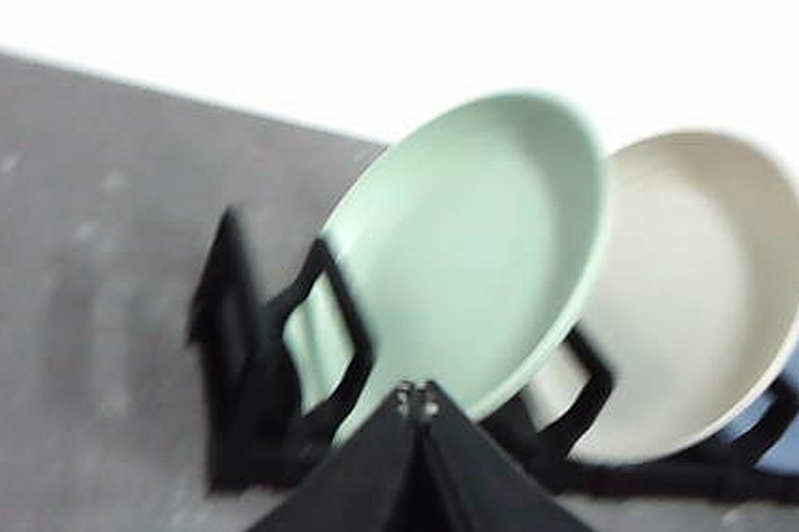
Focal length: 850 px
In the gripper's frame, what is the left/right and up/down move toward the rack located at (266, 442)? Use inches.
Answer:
The in-plane displacement from the gripper axis to the rack located at (266, 442) amounts to 2.7 in left and 5.9 in down.
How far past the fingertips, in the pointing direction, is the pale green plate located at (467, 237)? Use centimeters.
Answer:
Around 31.0 cm to go.
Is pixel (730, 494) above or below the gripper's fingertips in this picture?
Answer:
In the picture, pixel (730, 494) is below the gripper's fingertips.
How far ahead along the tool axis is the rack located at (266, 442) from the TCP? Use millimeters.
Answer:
About 213 mm along the axis.
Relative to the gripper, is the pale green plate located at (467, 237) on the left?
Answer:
no
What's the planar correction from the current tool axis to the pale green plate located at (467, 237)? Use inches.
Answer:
It's 1.1 in right and 3.4 in down in the gripper's frame.
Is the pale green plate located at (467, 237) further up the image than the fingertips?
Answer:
Yes.
